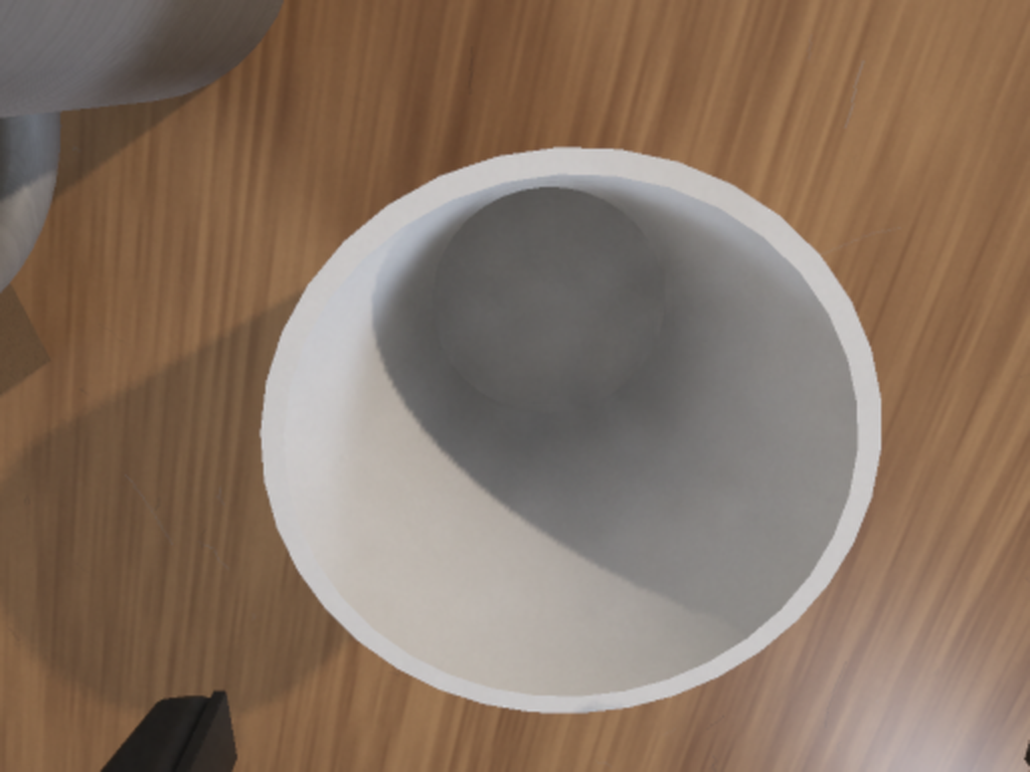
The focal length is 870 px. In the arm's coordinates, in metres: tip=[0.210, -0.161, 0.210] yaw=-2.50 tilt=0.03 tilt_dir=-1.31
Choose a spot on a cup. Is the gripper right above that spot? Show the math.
Cup: at (572, 431)
Where the gripper would land: (565, 354)
Error right in the picture ≈ 0.001 m
Error up in the picture ≈ -0.014 m
Picture right, in the arm's axes = (cos(yaw), sin(yaw)) = (cos(-2.50), sin(-2.50)) = (-0.801, -0.598)
Picture up, in the arm's axes = (-sin(yaw), cos(yaw)) = (0.598, -0.801)
Move = error right * picture right + error up * picture up = 0.001 * (-0.801, -0.598) + (-0.014) * (0.598, -0.801) = (-0.009, 0.011) m
New position = tip + move = (0.210, -0.161) + (-0.009, 0.011) = (0.201, -0.150) m
Length of the move = sqrt((-0.009)^2 + 0.011^2) = 0.014 m
Lined up (within 0.02 m)? 0.014 < 0.02, so yes
